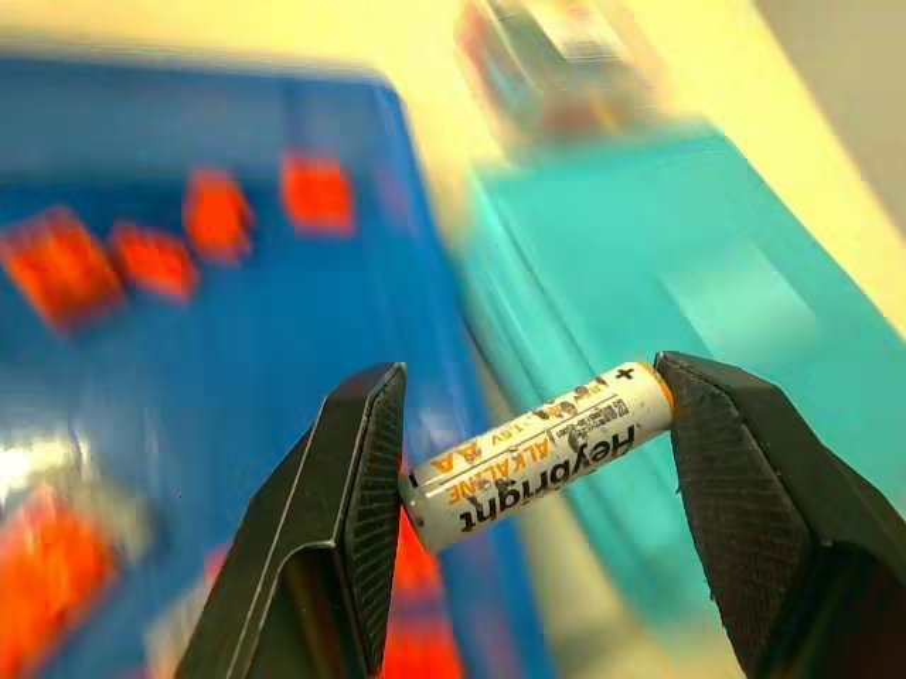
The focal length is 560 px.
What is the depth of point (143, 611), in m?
0.19
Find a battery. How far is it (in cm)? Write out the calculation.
Position in the image: (537, 456)
Edge pixels: (410, 517), (665, 386)
Size in pixels = √((665 - 410)² + (517 - 386)²) = 287 px
Real size ≈ 4.8 cm
Depth = focal length · real size / size in pixels = 560 · 4.8 / 287 = 9.4 cm
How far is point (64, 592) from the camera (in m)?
0.18
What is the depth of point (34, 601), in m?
0.17
